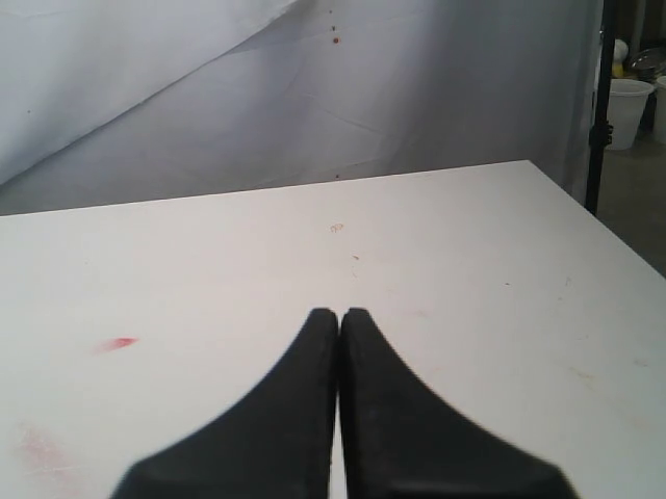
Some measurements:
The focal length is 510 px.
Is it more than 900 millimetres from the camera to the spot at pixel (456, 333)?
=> No
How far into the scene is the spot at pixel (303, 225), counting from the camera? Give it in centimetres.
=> About 61.2 centimetres
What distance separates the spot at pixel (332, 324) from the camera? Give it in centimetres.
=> About 10.6 centimetres
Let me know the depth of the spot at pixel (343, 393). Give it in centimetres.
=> About 10.2 centimetres
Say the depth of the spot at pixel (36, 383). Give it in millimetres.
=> About 412 millimetres
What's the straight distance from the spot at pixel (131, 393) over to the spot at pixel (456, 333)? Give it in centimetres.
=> About 26.2 centimetres
